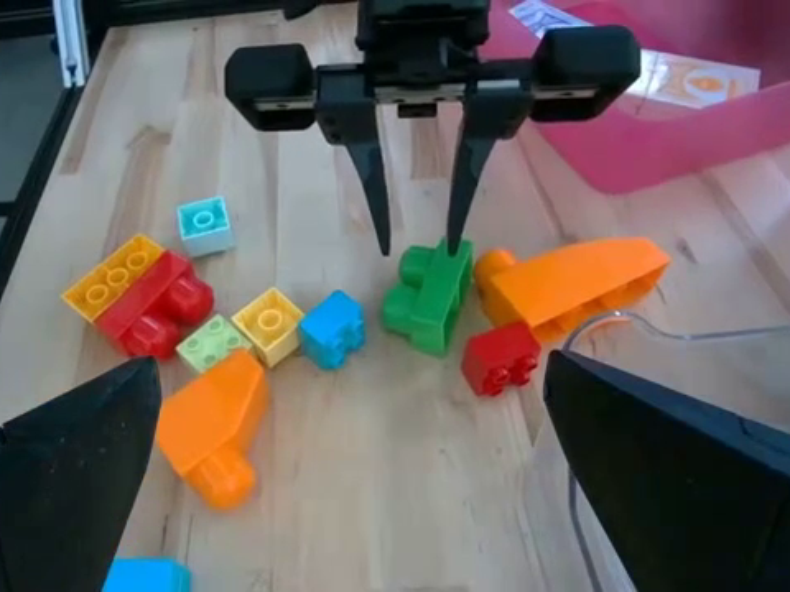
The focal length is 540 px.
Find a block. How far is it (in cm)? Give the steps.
Pixel: (425, 296)
Edges: (398, 278), (461, 302)
Size in the image = sqrt((461 - 398)**2 + (302 - 278)**2) = 67 px
Real size ~ 4.0 cm
Distance = focal length * real size / size in the image = 540 * 4.0 / 67 = 32.2 cm
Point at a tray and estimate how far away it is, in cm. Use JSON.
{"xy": [713, 122], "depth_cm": 33.3}
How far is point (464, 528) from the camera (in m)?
0.250
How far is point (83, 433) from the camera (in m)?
0.077
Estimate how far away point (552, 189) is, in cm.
37.6
